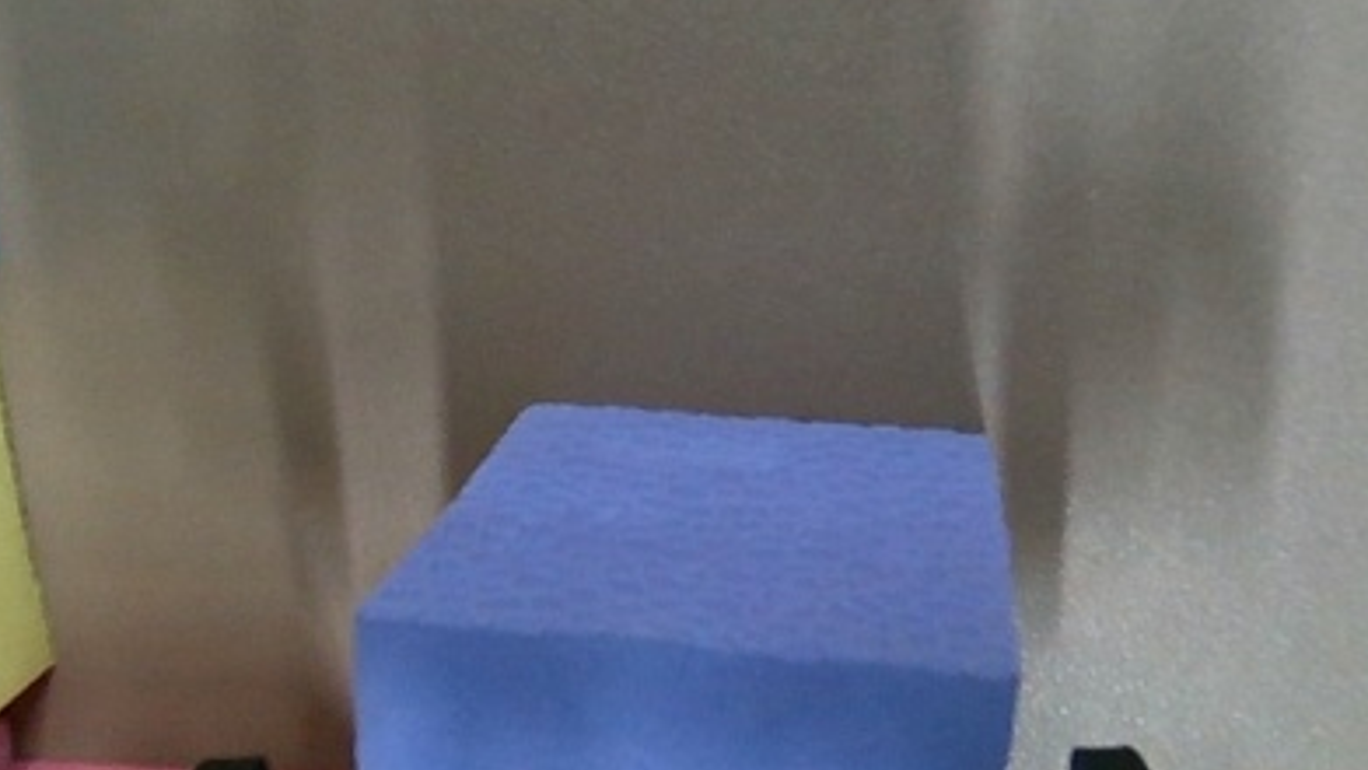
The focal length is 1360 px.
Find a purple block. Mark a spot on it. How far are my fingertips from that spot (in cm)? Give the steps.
Where the fingertips would meet: pixel (675, 768), depth: about 16.4 cm
Purple block: pixel (690, 673), depth: about 11.7 cm
Ahead = object depth - fingertip depth = 11.7 - 16.4 = -4.7 cm
Right of the fingertips: about 0.4 cm
Down from the fingertips: about -2.5 cm
Distance = sqrt(ahead^2 + right^2 + down^2) = sqrt((-4.7)^2 + 0.4^2 + (-2.5)^2) = 5.3 cm
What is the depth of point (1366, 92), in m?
0.157
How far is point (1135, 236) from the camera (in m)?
0.164
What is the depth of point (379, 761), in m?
0.122
